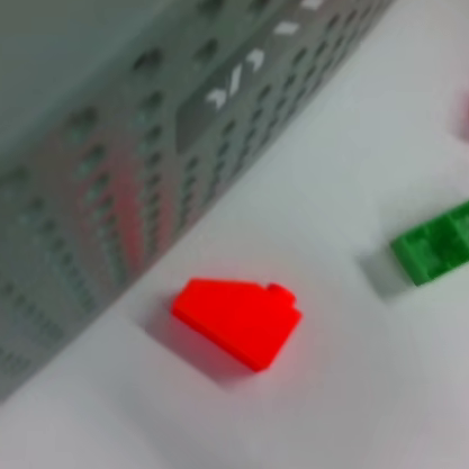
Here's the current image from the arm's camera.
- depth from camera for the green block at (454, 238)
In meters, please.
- 0.198 m
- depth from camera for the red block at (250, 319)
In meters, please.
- 0.190 m
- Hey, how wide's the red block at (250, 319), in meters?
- 0.019 m
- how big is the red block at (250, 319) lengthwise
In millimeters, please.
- 30 mm
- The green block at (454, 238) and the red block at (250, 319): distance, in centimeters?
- 6.4 cm
